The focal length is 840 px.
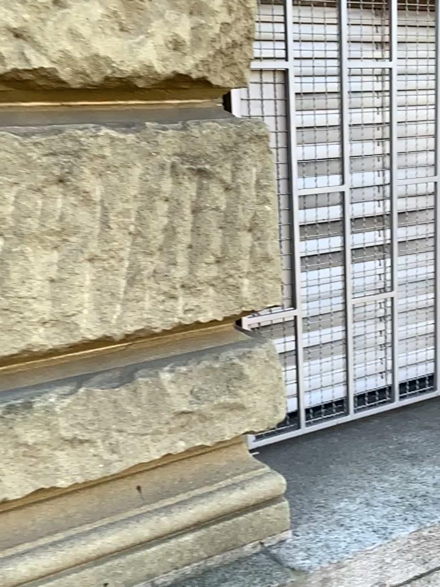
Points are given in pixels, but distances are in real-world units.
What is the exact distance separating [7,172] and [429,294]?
186 centimetres

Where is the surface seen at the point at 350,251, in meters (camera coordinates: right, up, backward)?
(0.43, 0.14, -2.76)

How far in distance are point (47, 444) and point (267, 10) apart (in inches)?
52.4

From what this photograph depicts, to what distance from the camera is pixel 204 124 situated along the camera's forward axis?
5.75ft

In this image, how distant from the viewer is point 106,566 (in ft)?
5.88

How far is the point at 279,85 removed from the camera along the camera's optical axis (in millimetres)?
2344

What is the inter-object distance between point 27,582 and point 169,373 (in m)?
0.50

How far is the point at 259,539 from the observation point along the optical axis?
1957mm

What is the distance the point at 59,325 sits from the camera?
163cm

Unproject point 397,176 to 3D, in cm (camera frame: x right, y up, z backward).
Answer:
(60, 40, -280)

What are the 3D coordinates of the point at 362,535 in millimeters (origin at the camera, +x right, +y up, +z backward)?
(342, -580, -1994)

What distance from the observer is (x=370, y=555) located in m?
1.96

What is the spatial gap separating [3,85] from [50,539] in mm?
897

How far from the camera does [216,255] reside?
1782mm

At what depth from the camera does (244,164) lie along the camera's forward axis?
1.80m

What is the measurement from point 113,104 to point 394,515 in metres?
1.20

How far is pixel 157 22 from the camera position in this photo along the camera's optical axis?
5.39 ft
